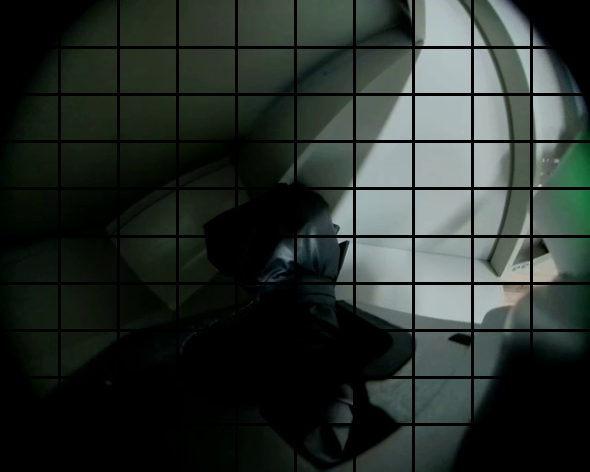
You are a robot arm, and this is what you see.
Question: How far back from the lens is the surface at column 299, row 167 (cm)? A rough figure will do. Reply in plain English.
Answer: The surface at column 299, row 167 sits about 18 cm away.

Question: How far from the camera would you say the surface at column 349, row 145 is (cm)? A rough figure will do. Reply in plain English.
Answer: About 12 cm.

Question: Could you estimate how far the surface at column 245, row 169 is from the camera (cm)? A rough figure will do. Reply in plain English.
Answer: 26 cm from the camera.

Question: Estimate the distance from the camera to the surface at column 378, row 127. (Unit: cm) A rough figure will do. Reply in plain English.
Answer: Its depth is about 9 cm.

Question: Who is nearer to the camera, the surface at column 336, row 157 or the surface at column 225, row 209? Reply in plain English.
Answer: The surface at column 336, row 157 is closer.

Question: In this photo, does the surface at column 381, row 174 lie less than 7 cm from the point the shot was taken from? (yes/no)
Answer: No

